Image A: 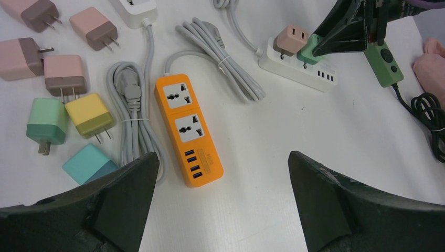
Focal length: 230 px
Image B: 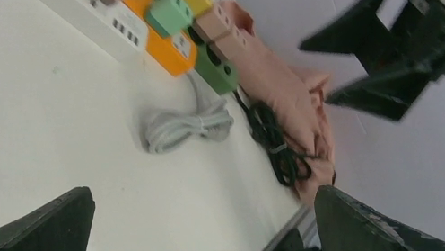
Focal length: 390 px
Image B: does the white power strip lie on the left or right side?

Left

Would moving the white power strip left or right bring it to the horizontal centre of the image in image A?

Left

